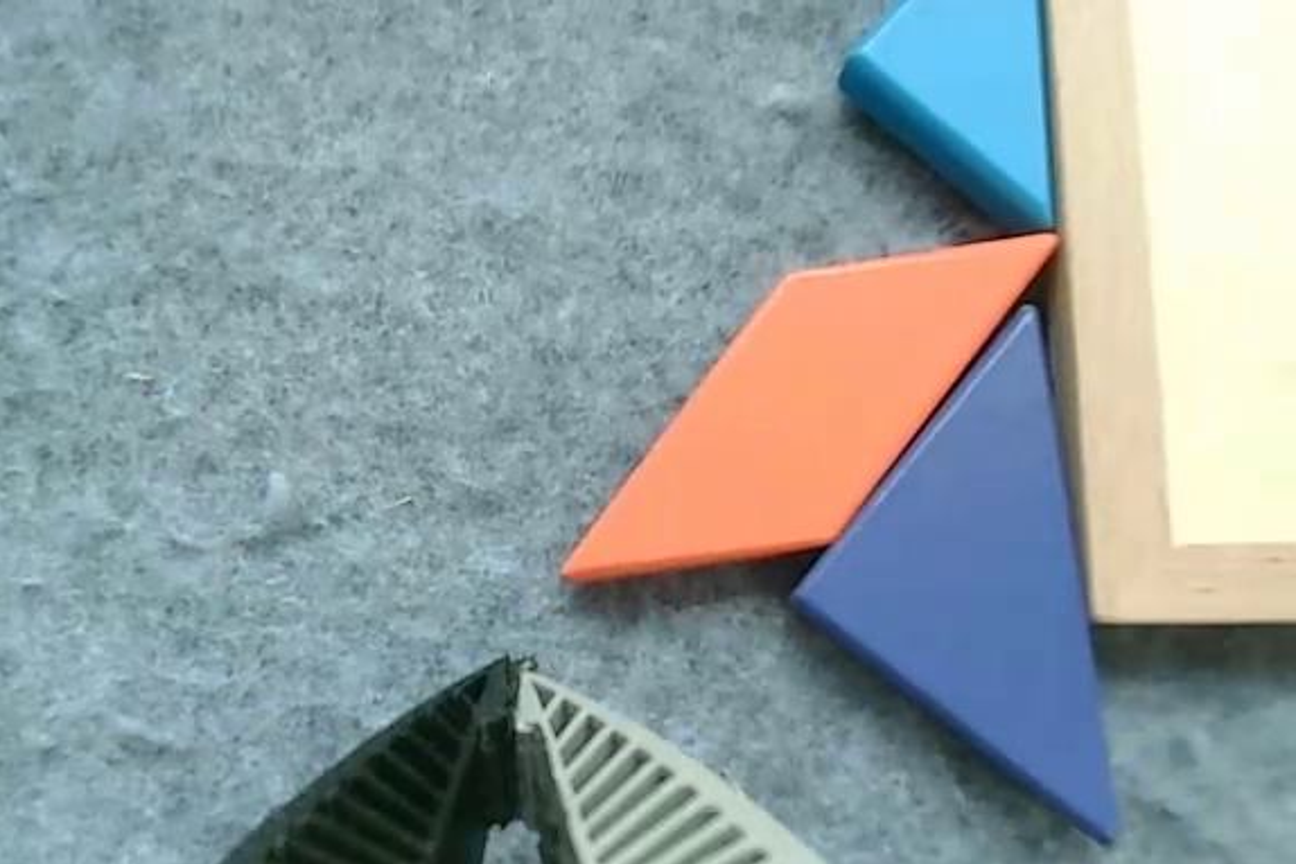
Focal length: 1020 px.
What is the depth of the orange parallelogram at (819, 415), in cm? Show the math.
True span ≈ 2.5 cm
Edges: (729, 346), (889, 468)
Apparent span = √((889 − 729)² + (468 − 346)²) = 201 px
Distance from the camera = focal length × true span ÷ apparent span = 1020 × 2.5 ÷ 201 = 12.7 cm
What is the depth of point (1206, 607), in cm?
11.9
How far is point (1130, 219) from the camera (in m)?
0.125
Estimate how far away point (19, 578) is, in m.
0.147
